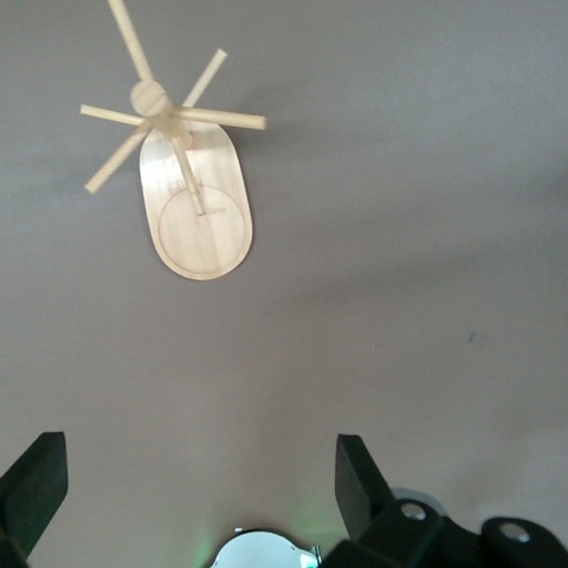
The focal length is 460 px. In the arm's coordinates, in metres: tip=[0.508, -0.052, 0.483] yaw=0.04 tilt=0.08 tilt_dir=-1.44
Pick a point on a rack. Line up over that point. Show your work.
Rack: pixel (192, 178)
Where the gripper would land: (220, 276)
Offset right in the image ≈ -0.026 m
Offset up in the image ≈ 0.125 m
Image right, in the arm's axes = (cos(yaw), sin(yaw)) = (cos(0.04), sin(0.04)) = (0.999, 0.040)
Image up, in the arm's axes = (-sin(yaw), cos(yaw)) = (-0.040, 0.999)
Move = offset right · image right + offset up · image up = -0.026 · (0.999, 0.040) + 0.125 · (-0.040, 0.999) = (-0.031, 0.124) m
Goal = tip + move = (0.508, -0.052) + (-0.031, 0.124) = (0.477, 0.072) m
Length of the move = √((-0.031)² + 0.124²) = 0.128 m
Already lined up (within 0.02 m)? 0.128 ≥ 0.02, so no
